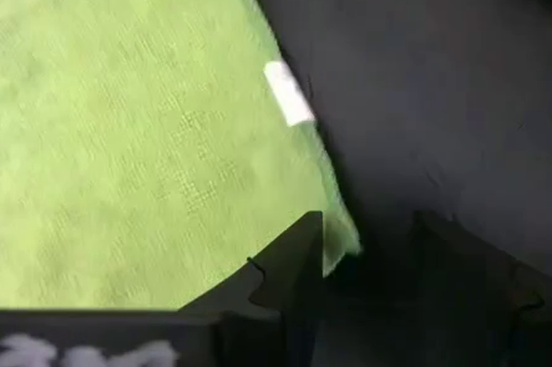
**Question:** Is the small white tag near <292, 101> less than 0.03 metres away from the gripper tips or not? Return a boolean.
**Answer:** false

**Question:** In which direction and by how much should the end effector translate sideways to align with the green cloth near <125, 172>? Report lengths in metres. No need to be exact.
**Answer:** 0.09 metres to the left

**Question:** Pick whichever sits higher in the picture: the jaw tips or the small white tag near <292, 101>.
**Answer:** the small white tag near <292, 101>

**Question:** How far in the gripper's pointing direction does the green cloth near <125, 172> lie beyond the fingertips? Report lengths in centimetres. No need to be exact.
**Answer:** approx. 4 centimetres

